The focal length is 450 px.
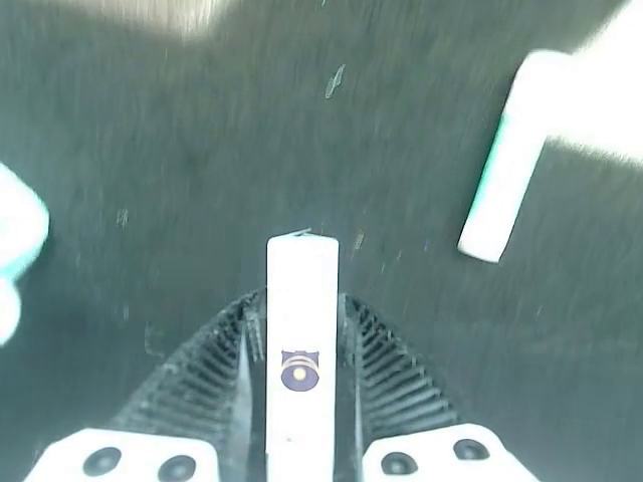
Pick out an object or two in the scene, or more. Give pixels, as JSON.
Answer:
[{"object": "white stick", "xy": [299, 342]}]

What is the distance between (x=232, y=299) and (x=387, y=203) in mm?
93

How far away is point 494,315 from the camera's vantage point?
0.764 ft

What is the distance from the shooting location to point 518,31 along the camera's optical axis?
0.208 metres

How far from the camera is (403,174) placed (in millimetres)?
221

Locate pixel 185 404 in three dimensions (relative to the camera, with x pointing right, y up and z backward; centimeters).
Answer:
(-2.9, -3.3, -9.1)

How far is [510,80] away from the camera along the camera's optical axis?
0.210m

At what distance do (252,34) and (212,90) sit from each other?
1.26 inches

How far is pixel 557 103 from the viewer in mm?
208

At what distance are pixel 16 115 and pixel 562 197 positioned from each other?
268 mm

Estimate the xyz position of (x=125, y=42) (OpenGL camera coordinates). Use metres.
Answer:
(-0.097, 0.093, -0.212)

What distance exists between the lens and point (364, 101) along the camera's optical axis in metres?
0.216

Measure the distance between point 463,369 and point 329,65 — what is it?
16.9 cm

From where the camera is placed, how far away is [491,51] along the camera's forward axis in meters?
0.210

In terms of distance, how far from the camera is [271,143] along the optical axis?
0.722 feet
